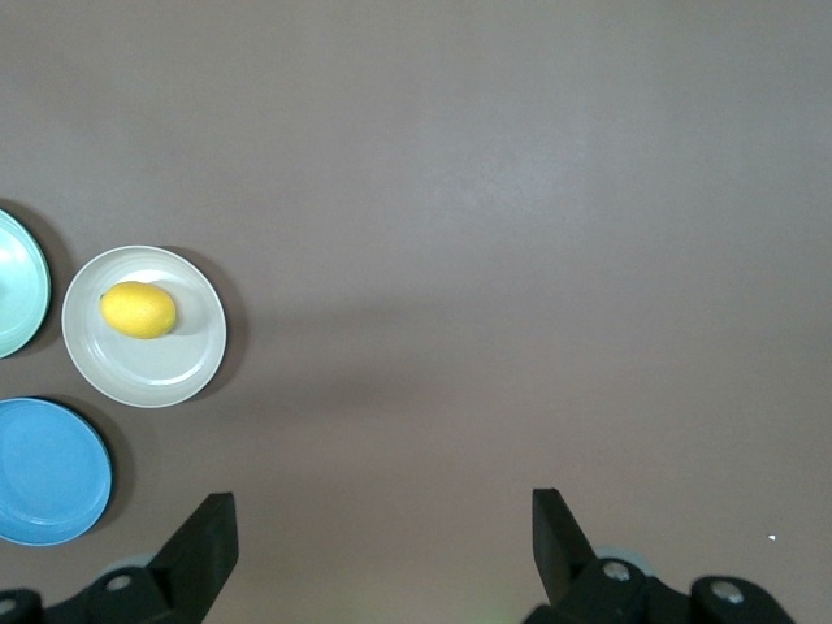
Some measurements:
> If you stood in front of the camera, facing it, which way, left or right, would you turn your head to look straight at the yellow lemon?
right
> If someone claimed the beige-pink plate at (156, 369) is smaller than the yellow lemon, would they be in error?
yes
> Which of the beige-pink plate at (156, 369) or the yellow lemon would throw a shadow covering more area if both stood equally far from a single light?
the beige-pink plate
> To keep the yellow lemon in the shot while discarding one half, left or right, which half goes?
right
